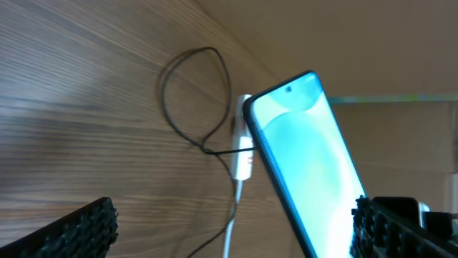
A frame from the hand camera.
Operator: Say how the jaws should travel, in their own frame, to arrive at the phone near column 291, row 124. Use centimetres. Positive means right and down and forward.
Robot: (3.8, -1.4, 5.5)
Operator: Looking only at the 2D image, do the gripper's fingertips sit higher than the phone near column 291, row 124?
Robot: no
